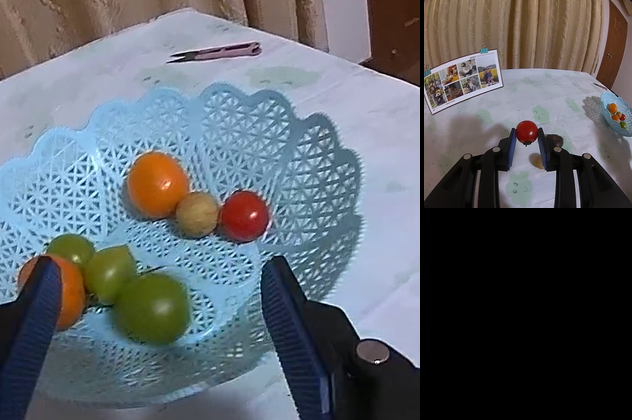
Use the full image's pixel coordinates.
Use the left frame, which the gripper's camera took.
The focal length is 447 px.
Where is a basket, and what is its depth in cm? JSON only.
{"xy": [236, 122], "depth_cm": 27.2}
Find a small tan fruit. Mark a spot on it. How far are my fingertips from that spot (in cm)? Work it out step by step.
Where the fingertips would meet: at (160, 277), depth ≈ 12.9 cm
Small tan fruit: at (197, 214), depth ≈ 23.8 cm
Forward = object depth − fingertip depth = 23.8 − 12.9 = 10.9 cm
Right of the fingertips ≈ 2.1 cm
Down from the fingertips ≈ -0.4 cm
Straight-line distance = √(forward² + right² + down²) = √(10.9² + 2.1² + (-0.4)²) = 11.1 cm
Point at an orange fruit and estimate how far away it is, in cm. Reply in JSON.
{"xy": [157, 182], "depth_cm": 26.0}
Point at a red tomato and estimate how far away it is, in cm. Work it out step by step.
Location: (245, 214)
Edge pixels: (244, 190), (244, 243)
Apparent span = 243 − 190 = 53 px
True span ≈ 2.8 cm
Distance from the camera = focal length × true span / apparent span = 447 × 2.8 / 53 = 23.6 cm
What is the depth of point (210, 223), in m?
0.238
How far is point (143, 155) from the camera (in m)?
0.273
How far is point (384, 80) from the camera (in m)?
0.338
